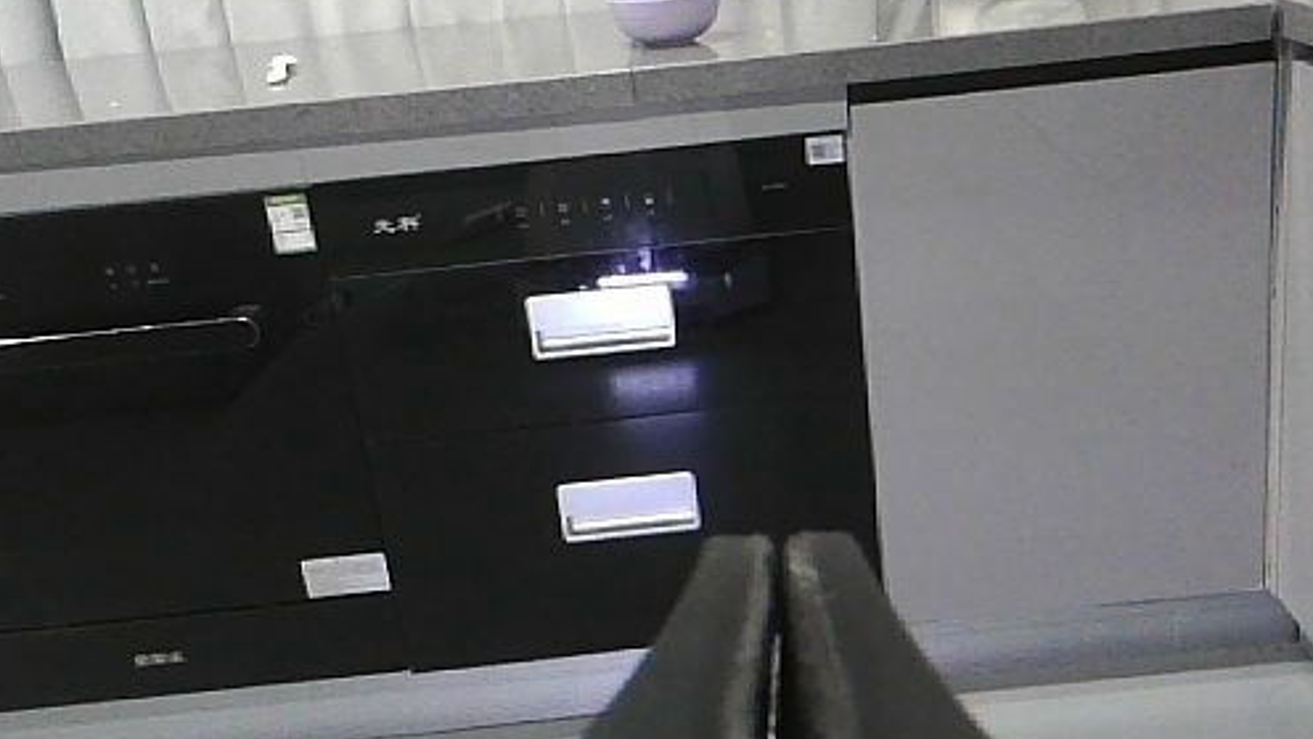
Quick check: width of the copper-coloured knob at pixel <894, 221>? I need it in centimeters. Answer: The camera can't see the copper-coloured knob from here.
